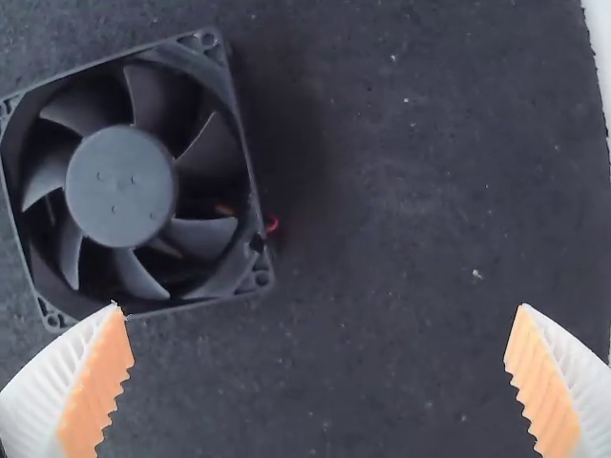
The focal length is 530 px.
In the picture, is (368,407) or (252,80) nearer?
(252,80)

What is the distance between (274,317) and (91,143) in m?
0.103

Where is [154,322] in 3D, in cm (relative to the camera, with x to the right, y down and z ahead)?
(-6.7, 3.5, 21.3)

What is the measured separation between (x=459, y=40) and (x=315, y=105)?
0.067 meters

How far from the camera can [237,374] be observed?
0.726ft

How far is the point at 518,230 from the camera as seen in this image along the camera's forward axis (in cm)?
21.4

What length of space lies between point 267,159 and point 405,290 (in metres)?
0.078

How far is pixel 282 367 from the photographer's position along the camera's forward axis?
222 millimetres

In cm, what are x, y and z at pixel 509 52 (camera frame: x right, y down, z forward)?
(8.4, -8.0, 19.6)

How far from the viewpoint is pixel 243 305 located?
0.214 m

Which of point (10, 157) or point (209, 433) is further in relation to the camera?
point (209, 433)

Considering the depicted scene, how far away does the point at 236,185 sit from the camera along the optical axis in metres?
0.177

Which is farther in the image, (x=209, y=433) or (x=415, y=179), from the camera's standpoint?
(x=209, y=433)

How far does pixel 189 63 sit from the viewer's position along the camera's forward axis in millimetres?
164

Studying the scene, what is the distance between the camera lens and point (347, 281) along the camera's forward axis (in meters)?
0.214

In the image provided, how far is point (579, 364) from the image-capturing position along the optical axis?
10.3 cm

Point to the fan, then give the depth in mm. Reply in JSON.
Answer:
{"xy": [128, 224], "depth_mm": 171}

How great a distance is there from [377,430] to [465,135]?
0.140 meters
